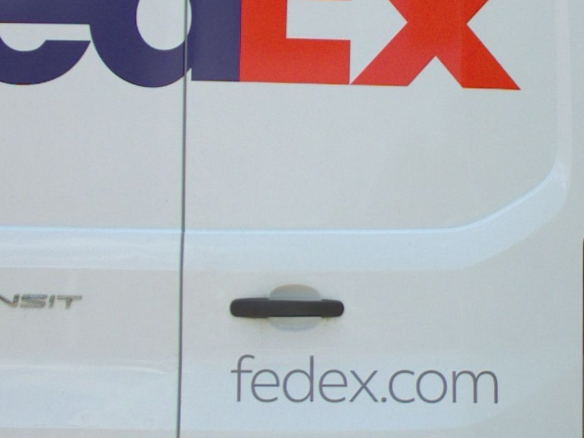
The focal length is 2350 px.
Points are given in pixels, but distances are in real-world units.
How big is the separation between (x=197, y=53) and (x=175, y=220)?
0.35m

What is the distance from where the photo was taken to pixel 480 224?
4.96m

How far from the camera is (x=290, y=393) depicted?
4919mm

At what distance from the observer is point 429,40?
4.98m

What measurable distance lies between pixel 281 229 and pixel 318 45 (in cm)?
39

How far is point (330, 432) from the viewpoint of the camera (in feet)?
16.0

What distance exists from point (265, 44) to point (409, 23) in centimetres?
31

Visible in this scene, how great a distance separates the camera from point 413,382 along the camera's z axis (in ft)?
16.1

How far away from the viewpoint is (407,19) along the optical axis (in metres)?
4.94

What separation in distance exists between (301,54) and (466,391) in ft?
2.56

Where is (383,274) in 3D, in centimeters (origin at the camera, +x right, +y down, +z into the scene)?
(19, 11, 491)

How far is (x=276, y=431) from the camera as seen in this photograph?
486 centimetres

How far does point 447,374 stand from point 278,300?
385mm

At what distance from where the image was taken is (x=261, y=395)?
4.90m

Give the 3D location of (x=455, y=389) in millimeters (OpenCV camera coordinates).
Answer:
(340, 353, 4889)

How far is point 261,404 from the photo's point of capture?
4870mm

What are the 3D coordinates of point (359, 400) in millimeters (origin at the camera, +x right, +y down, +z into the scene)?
(140, 375, 4889)

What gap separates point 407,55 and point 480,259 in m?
0.45
